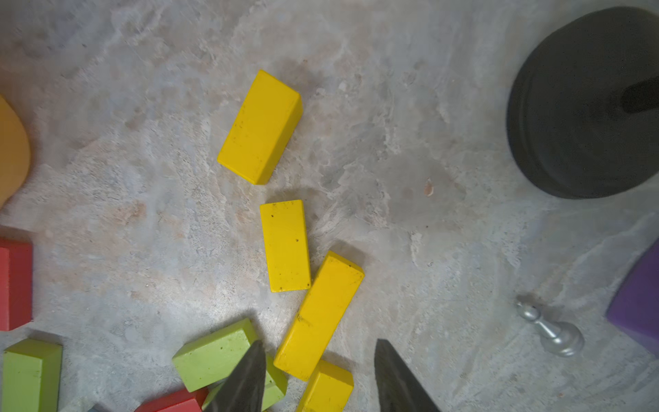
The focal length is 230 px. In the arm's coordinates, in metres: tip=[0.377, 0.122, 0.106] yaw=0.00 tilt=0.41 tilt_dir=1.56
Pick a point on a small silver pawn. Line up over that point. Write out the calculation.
Small silver pawn: pixel (550, 331)
Where the gripper would land: (322, 282)
Gap right in the image ≈ 0.172 m
Gap up in the image ≈ -0.035 m
Image right, in the arm's axes = (cos(yaw), sin(yaw)) = (cos(0.00), sin(0.00)) = (1.000, 0.000)
Image up, in the arm's axes = (-sin(yaw), cos(yaw)) = (0.000, 1.000)
Move = gap right × image right + gap up × image up = 0.172 × (1.000, 0.000) + (-0.035) × (0.000, 1.000) = (0.172, -0.035) m
New position = tip + move = (0.377, 0.122) + (0.172, -0.035) = (0.549, 0.087) m
Distance to move = √(0.172² + (-0.035)²) = 0.176 m
Lined up to begin with (within 0.02 m)? 0.176 ≥ 0.02, so no
